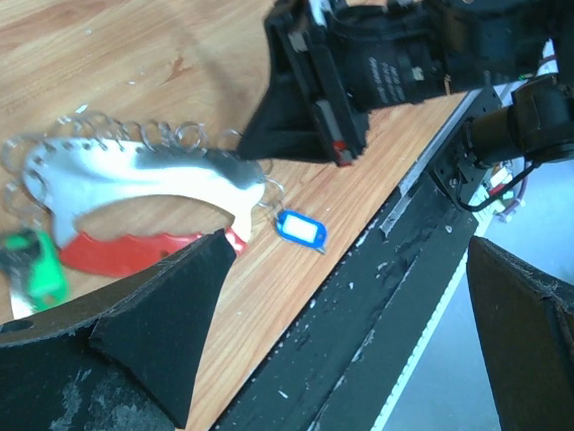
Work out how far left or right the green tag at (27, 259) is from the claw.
left: 17.9 centimeters
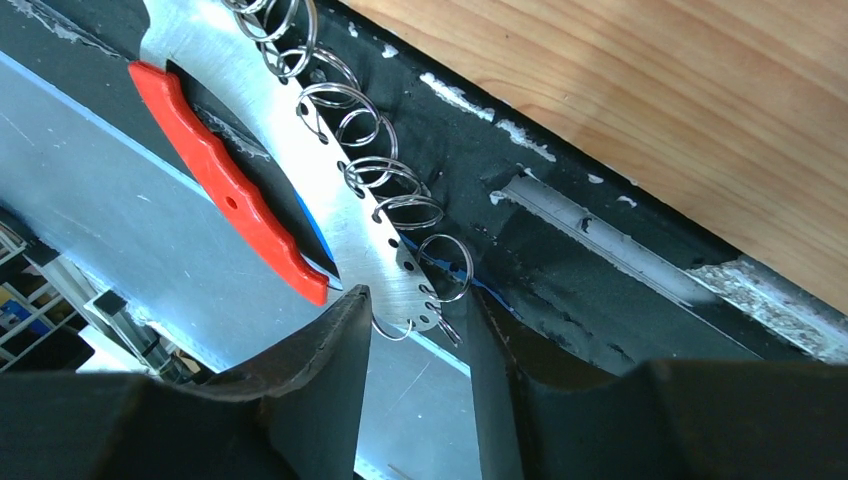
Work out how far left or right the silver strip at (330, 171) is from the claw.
left: 2.3 centimeters
